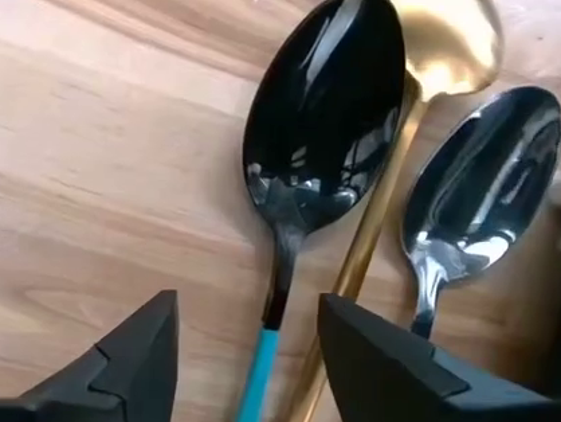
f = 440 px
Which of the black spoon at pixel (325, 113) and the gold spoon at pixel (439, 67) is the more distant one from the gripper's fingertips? gold spoon
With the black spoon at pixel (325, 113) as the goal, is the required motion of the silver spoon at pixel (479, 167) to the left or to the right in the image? left
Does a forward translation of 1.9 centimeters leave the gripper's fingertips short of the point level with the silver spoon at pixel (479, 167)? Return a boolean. true
